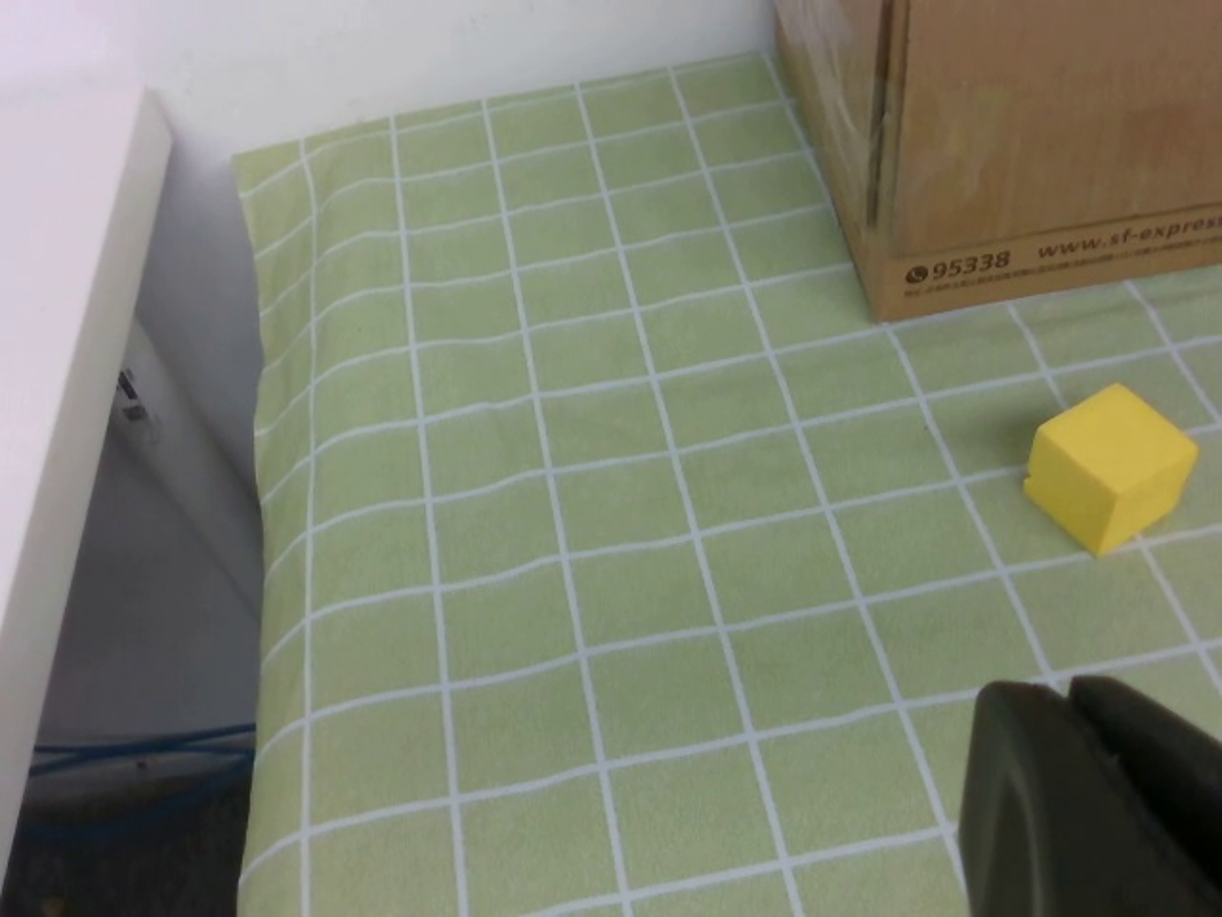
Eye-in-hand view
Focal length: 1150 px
1. 3.8 cm wide hole, the yellow cube pass or not
True or false?
False.
2. How far is the yellow cube from where the picture was taken? (Unit: cm) Leave out the unit.
37.6
